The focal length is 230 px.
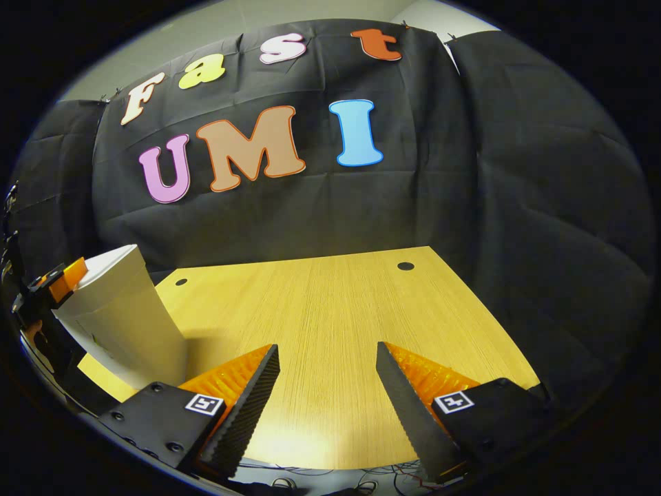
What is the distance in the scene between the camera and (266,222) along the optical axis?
2.589 ft

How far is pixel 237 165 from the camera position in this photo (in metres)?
0.70

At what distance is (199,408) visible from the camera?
5.2cm

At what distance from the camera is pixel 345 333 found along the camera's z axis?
16.91 inches

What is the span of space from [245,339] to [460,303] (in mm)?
506

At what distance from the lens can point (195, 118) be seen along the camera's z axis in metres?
0.61

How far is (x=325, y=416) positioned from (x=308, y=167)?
75.7 cm

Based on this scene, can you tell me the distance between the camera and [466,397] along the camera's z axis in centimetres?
6.0

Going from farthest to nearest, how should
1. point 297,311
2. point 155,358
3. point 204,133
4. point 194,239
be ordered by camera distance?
point 194,239
point 204,133
point 297,311
point 155,358

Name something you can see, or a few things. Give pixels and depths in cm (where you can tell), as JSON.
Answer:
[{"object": "table", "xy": [328, 317], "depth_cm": 48.4}, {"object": "bin", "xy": [118, 324]}]

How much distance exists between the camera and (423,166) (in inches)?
27.54

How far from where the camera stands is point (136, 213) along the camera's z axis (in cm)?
71.5

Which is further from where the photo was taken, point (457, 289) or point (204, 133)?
point (204, 133)

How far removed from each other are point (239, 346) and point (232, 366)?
0.36 m

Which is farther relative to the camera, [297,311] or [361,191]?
[361,191]

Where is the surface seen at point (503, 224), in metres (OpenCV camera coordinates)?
(0.606, -0.114, 0.621)

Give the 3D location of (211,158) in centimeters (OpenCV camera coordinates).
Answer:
(-42.5, -38.5, 68.5)

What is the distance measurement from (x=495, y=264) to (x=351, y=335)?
662mm
